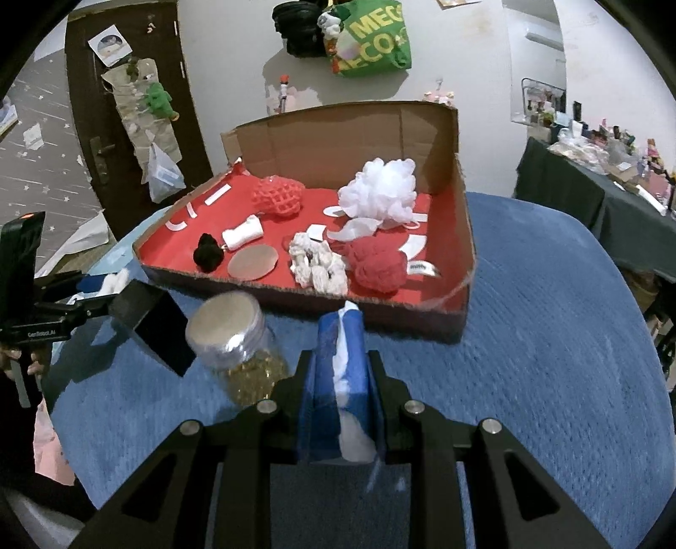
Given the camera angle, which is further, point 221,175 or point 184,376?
point 221,175

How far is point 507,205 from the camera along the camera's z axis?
0.316 m

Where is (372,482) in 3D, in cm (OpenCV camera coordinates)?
(1.9, 10.3, 11.4)

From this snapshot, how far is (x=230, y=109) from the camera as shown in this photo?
112.7 centimetres

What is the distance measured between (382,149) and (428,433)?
1.179 feet

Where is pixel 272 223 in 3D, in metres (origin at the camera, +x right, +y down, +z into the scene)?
(-0.088, -0.094, 0.332)

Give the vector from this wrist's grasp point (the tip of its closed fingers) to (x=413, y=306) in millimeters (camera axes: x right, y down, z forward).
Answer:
(43, -29, 18)

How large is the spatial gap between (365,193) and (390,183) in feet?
0.096

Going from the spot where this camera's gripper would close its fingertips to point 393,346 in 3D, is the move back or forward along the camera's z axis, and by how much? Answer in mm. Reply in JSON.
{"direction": "forward", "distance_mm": 48}

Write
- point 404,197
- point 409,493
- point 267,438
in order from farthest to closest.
point 404,197, point 409,493, point 267,438

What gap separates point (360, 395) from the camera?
0.313 ft

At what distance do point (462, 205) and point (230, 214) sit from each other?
0.325 metres

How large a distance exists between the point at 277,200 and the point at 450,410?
29.5 centimetres

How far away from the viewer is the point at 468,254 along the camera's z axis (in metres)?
0.139

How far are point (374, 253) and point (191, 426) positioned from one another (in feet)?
0.573

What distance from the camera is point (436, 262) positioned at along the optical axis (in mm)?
226

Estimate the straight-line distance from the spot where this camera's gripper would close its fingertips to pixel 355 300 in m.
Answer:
0.045

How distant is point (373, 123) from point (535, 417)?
373 mm

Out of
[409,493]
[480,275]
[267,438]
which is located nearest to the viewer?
[267,438]

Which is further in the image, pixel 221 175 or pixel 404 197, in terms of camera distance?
pixel 221 175

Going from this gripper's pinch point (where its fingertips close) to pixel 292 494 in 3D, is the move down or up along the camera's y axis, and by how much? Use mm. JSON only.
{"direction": "down", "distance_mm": 77}

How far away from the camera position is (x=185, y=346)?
7.15 inches

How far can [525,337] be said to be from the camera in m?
0.161

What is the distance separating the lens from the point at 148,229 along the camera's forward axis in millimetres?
262

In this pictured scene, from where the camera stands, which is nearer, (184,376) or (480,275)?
(184,376)

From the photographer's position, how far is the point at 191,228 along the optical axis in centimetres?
32.1

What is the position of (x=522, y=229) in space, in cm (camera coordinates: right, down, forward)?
(23.7, -8.2, 26.5)
